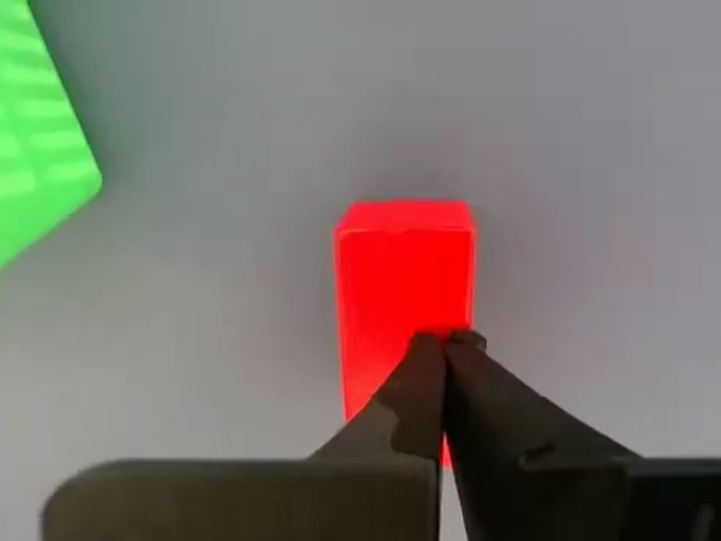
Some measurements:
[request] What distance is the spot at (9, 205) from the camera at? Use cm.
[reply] 9.8
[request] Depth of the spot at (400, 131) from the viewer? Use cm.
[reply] 12.6
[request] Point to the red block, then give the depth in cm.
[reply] (403, 286), 10.4 centimeters
